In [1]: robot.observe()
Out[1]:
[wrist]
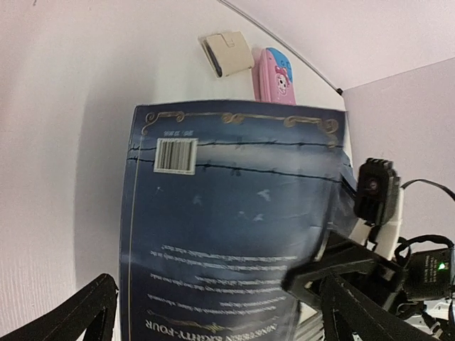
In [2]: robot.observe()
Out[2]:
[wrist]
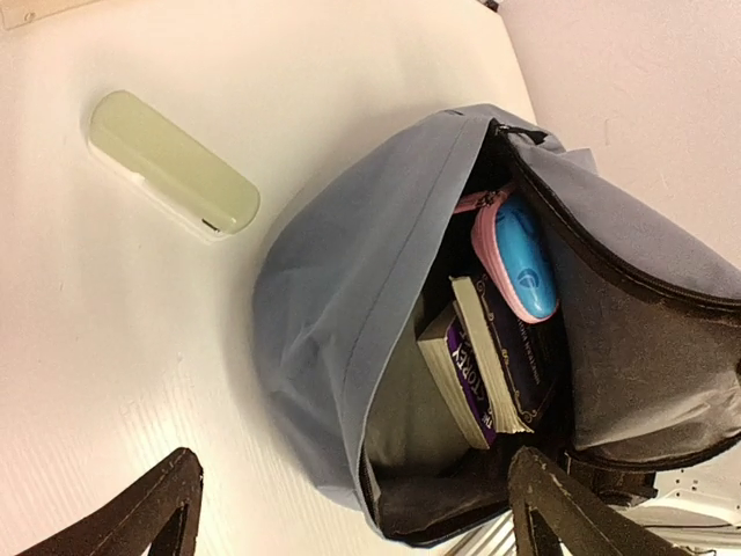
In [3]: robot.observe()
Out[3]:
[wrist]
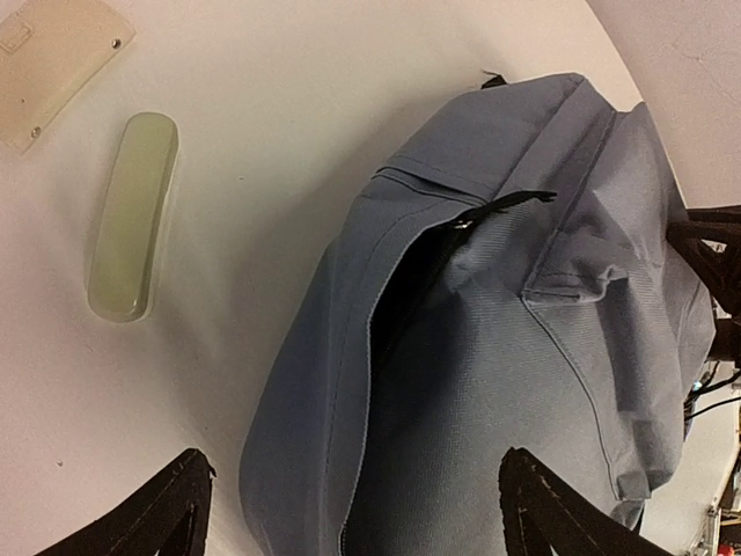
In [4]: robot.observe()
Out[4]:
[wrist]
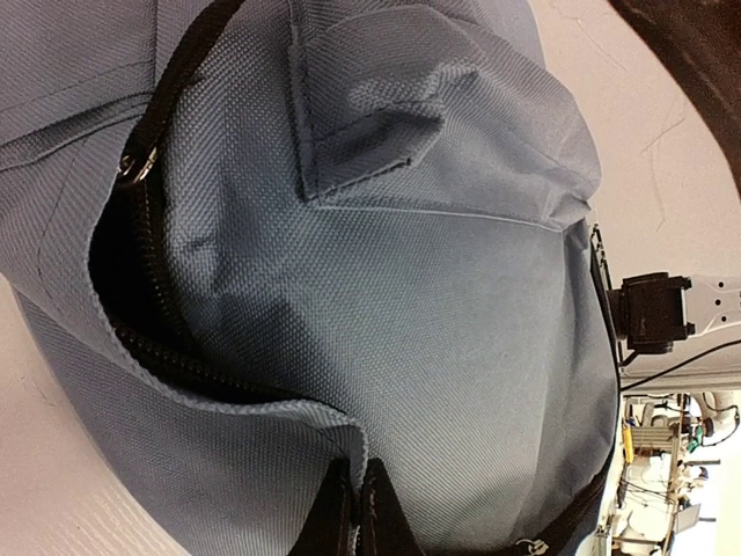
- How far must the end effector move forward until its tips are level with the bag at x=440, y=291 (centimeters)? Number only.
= 4.4
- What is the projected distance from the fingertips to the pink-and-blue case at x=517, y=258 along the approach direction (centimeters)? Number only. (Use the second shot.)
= 17.6
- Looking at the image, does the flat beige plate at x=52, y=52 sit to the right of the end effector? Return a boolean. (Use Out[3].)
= False
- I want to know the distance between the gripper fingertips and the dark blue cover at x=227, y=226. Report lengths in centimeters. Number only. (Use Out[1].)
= 4.5
